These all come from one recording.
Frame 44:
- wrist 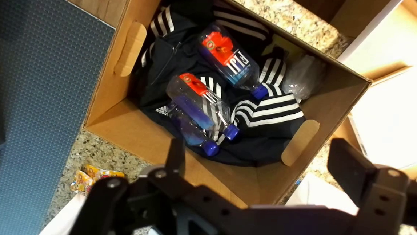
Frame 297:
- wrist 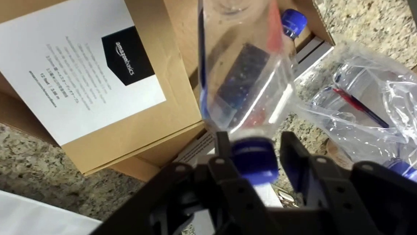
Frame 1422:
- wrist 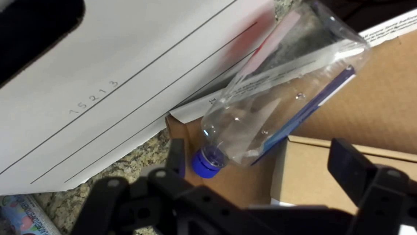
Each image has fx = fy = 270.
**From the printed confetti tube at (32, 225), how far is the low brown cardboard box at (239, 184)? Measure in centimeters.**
24.4 cm

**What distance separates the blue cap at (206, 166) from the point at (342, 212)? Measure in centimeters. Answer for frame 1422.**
17.6 cm

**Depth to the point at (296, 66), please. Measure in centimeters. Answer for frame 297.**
36.1 cm

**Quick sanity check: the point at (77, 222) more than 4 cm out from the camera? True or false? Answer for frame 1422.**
True

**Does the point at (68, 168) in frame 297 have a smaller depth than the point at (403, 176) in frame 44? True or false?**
False

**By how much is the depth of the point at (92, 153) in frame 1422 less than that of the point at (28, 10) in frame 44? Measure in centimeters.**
124.7 cm

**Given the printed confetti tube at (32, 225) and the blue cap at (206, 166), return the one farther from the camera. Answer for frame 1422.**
The printed confetti tube

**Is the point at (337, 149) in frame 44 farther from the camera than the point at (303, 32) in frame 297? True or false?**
False

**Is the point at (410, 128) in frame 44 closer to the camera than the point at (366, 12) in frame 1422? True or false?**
False

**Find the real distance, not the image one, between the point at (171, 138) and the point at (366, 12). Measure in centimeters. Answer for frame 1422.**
21.8 cm

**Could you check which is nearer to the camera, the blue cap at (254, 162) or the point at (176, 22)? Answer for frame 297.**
The blue cap at (254, 162)

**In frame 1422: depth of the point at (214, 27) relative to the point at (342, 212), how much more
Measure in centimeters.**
10.5 cm

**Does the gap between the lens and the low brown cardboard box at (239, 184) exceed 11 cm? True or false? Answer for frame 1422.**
True

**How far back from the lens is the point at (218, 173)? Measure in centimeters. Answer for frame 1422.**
28.1 cm

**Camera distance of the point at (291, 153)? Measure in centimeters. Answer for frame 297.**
15.4 cm

